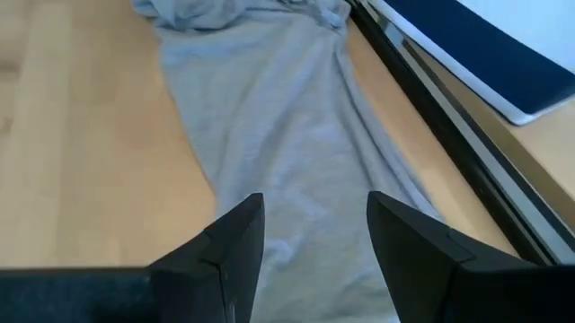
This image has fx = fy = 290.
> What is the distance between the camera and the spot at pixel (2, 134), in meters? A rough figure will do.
Approx. 0.29 m
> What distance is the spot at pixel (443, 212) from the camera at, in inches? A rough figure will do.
Approx. 13 in
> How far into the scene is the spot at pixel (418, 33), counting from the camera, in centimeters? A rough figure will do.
Approx. 45 cm
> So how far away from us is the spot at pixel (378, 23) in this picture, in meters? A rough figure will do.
Approx. 0.50 m
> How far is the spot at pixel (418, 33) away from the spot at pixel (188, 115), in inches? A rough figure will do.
Approx. 15 in
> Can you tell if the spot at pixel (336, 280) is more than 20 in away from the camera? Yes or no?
No
